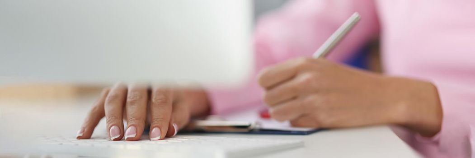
Ignore everything else; how wide is the silver pen? Answer in centimeters. -> 1.0
What's the depth to the silver pen? Answer in centimeters. -> 73.5
